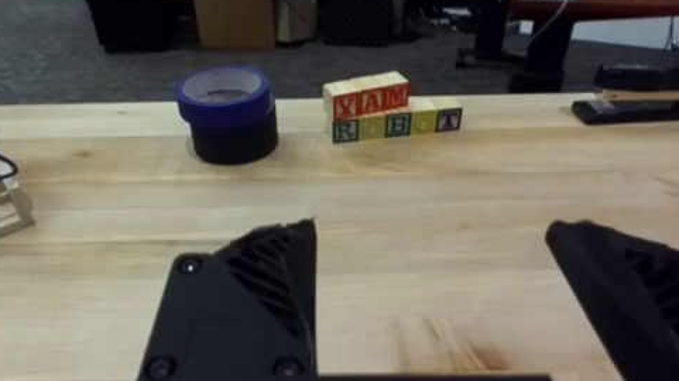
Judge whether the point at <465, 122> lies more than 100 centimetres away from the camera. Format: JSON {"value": false}
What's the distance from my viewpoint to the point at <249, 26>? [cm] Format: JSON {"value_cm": 311.8}
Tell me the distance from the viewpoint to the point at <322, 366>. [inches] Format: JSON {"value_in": 13.5}
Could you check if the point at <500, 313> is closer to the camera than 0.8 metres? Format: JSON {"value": true}
